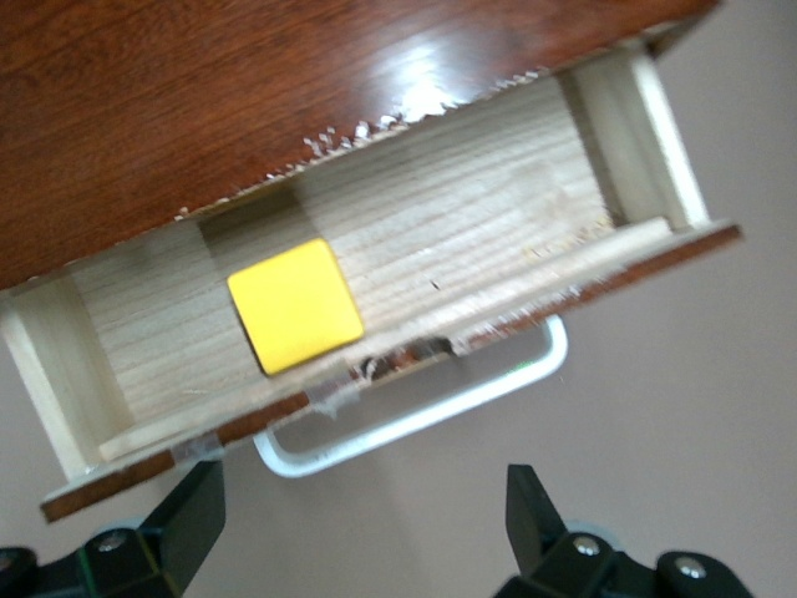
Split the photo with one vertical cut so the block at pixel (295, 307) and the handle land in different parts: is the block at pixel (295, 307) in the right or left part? left
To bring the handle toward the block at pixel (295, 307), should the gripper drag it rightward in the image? no
